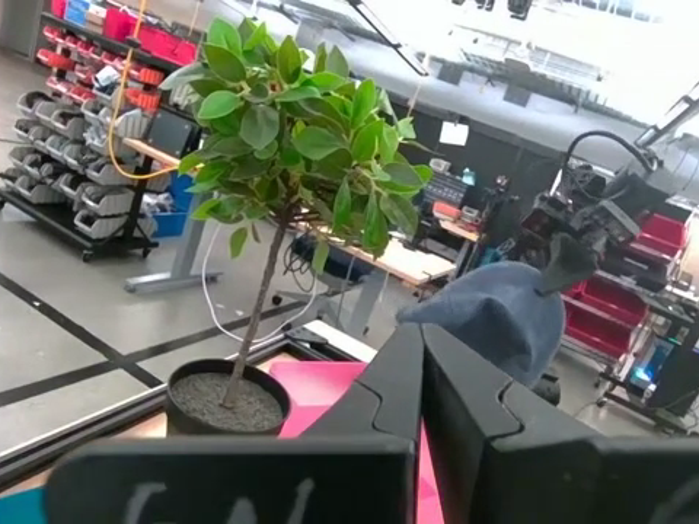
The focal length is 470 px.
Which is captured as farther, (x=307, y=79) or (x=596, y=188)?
(x=596, y=188)

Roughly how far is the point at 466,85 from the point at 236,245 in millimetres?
5275

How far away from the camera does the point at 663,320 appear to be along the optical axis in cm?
373.1

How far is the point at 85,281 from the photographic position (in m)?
2.949

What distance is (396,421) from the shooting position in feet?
0.205

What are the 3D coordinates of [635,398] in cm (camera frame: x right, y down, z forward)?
(232.8, 110.8, 366.0)

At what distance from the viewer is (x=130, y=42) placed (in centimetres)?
289.3

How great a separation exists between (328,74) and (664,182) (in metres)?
0.452

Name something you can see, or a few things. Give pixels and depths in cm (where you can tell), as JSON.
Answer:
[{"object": "carried hat", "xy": [492, 315]}, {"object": "plant", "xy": [289, 160], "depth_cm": 34.4}]

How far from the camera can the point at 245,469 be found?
3.4 centimetres

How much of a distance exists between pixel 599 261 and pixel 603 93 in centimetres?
484.7

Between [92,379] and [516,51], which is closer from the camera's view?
[92,379]

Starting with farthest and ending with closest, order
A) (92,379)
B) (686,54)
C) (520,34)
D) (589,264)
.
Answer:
(520,34) → (686,54) → (92,379) → (589,264)

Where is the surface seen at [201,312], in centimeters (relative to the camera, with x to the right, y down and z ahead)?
(-94.8, 32.5, 309.6)

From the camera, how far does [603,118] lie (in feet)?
15.180

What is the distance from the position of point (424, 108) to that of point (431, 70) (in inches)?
17.26

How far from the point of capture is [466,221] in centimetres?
490.5

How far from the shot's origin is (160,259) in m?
3.683
